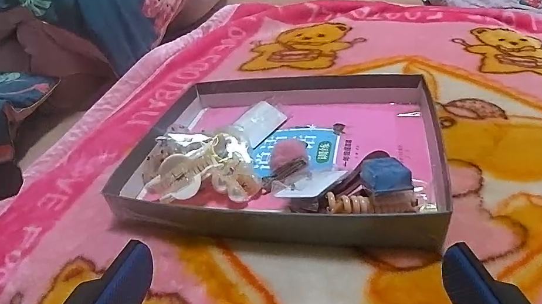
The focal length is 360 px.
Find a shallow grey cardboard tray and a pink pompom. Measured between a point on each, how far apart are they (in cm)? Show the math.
Shallow grey cardboard tray: pixel (373, 231), depth: about 25.2 cm
Pink pompom: pixel (292, 149), depth: about 32.8 cm
Gap in the image plane: about 8.4 cm
Depth gap = 32.8 - 25.2 = 7.6 cm
Total distance = sqrt(gap in the image plane^2 + depth gap^2) = sqrt(8.4^2 + 7.6^2) = 11.3 cm
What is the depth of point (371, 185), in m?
0.27
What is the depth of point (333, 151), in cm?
36.4
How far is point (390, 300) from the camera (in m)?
0.23
